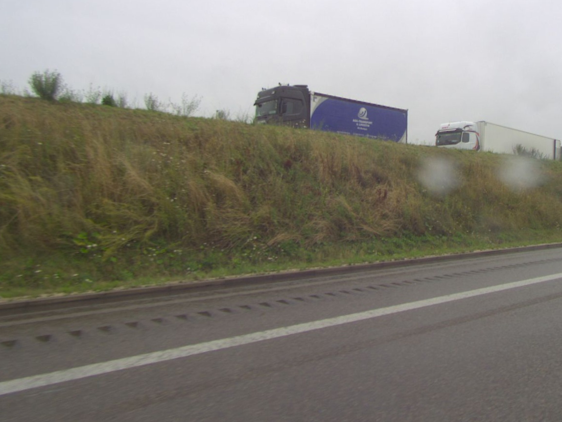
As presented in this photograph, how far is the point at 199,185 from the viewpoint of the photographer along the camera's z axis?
1239cm

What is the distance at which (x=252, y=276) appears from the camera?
30.0 feet

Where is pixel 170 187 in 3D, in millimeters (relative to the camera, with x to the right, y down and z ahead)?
(-2573, -542, 11844)

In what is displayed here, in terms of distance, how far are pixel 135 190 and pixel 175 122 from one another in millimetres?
5450

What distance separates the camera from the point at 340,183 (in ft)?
54.6

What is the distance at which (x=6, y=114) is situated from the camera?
13.0m

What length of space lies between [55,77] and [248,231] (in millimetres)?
7807

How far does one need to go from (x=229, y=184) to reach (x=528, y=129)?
3587cm

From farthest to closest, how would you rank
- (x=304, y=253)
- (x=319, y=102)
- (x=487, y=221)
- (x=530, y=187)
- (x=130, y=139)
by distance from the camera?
(x=319, y=102), (x=530, y=187), (x=487, y=221), (x=130, y=139), (x=304, y=253)

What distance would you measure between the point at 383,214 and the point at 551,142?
34905mm

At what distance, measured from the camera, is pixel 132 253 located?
10883mm

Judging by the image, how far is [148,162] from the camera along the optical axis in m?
12.2

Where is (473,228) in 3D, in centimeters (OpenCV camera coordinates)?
(742, 65, 1802)

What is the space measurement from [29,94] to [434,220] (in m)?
13.5

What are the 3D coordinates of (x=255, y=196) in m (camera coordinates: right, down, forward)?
(-0.67, -0.40, 13.65)

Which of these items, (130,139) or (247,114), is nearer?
(130,139)

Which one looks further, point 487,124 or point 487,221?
point 487,124

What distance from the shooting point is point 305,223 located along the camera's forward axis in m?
14.0

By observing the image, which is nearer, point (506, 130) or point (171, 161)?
point (171, 161)

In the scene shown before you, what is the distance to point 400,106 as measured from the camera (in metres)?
30.3

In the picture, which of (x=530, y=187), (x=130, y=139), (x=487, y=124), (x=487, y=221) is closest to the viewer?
(x=130, y=139)

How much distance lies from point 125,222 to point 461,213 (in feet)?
41.5

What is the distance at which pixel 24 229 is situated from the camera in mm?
10255
